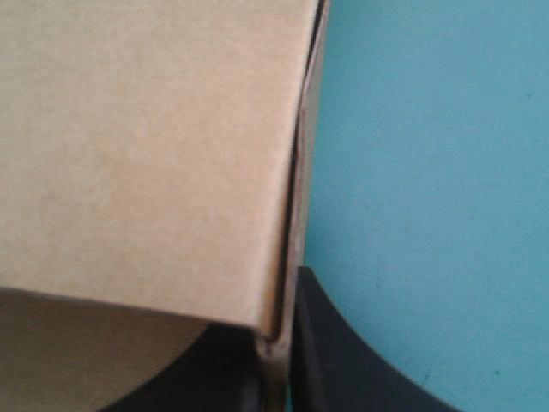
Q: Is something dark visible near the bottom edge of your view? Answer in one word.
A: Yes
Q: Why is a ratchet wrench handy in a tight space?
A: It can keep turning a fastener with short back-and-forth swings, without being lifted off and repositioned.
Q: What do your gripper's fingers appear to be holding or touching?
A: A brown, cardboard-like edge
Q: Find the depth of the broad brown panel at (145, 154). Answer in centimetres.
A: 8.1 centimetres
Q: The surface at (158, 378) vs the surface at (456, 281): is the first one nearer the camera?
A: yep
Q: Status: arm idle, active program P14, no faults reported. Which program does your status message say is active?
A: P14
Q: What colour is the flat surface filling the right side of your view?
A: Teal blue
